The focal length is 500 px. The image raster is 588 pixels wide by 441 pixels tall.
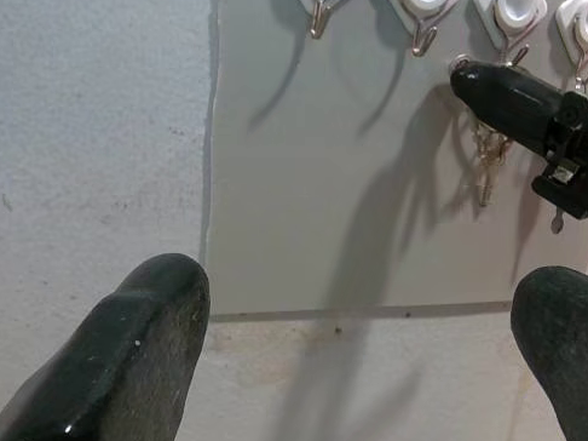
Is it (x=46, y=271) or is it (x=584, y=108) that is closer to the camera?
(x=584, y=108)

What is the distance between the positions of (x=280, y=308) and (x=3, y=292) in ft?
0.499

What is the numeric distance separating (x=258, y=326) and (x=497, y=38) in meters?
0.230

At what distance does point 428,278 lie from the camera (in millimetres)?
330

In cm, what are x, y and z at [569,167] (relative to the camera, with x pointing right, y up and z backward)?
(13.0, 2.5, -22.3)

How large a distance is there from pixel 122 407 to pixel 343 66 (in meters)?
0.246

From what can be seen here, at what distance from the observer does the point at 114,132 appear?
25.8 centimetres

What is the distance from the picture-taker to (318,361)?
1.075 feet

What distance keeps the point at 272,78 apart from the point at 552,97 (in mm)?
142

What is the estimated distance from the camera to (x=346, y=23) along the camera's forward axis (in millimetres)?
270

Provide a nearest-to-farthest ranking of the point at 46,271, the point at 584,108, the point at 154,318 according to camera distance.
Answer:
the point at 154,318, the point at 584,108, the point at 46,271

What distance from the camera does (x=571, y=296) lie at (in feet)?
0.262

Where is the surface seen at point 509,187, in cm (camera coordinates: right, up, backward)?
(14.8, 2.3, -32.5)

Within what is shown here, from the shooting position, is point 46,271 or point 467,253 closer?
point 46,271

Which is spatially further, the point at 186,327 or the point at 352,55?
the point at 352,55

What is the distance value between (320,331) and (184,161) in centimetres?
14.0

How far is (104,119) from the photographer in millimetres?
255

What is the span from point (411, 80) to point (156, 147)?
5.93 inches

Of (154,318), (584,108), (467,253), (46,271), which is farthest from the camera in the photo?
(467,253)

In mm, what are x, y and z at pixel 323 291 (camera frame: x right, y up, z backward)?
(19, -46, -313)

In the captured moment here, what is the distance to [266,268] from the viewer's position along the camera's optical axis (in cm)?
29.8

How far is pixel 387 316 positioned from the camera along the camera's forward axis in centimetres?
33.1

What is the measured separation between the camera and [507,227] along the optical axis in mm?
335
